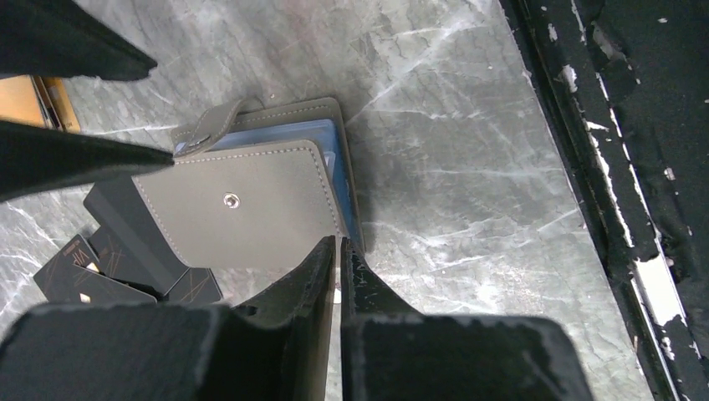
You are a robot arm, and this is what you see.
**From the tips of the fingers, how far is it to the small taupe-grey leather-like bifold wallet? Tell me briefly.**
The fingertips are 5 cm from the small taupe-grey leather-like bifold wallet.

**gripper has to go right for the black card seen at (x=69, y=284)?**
No.

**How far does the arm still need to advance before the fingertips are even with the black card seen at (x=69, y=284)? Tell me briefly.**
Estimated 4 cm.

